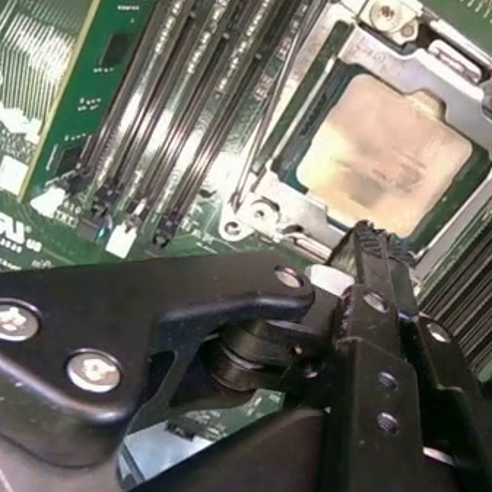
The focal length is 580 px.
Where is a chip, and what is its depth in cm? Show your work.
Pixel: (381, 161)
Endpoints: (340, 221), (425, 95)
Apparent size = √((425 - 340)² + (221 - 95)²) = 152 px
Actual size ≈ 4.6 cm
Depth = focal length · actual size / apparent size = 580 · 4.6 / 152 = 17.6 cm
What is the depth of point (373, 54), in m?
0.160
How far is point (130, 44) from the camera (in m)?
0.155
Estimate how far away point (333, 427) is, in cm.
8.2
